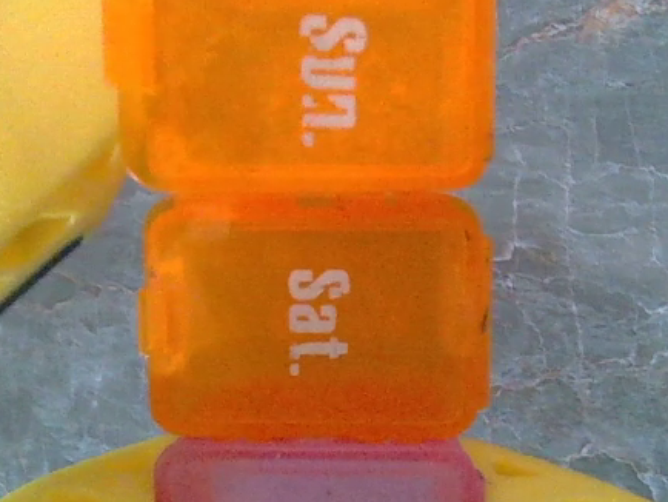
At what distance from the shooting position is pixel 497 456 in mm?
84

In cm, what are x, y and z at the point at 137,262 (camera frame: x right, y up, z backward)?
(-7.6, -0.4, -23.3)

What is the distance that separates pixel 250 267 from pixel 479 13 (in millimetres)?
38

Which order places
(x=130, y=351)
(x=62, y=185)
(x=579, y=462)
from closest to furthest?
(x=62, y=185) → (x=579, y=462) → (x=130, y=351)

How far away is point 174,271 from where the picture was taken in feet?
0.23

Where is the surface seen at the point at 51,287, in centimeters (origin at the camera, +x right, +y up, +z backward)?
(-11.9, -1.5, -25.1)

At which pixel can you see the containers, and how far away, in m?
(311, 231), 0.068 m

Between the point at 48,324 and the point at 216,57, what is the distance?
21.9cm

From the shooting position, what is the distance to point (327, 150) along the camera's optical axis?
0.07 metres

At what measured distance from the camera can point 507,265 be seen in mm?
179

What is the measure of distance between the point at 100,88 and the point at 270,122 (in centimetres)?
1.8

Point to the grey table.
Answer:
[662, 185]

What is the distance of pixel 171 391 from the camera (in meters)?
0.07

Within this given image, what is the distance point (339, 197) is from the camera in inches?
2.68

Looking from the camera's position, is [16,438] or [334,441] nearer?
[334,441]

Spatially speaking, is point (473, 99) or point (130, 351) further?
point (130, 351)

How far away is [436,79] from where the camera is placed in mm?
66

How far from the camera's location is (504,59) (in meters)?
0.18

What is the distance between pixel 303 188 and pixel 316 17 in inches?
0.74
